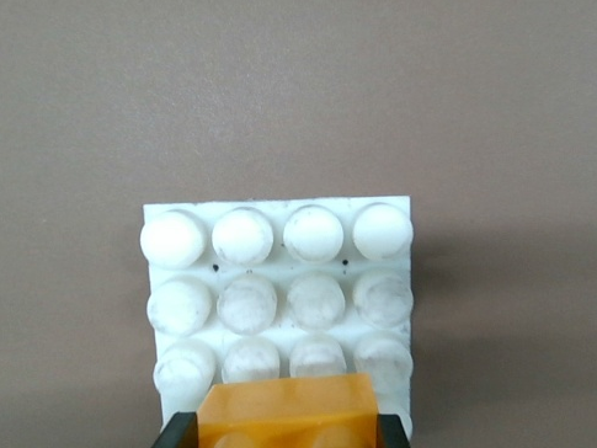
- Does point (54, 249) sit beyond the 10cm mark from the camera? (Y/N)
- Y
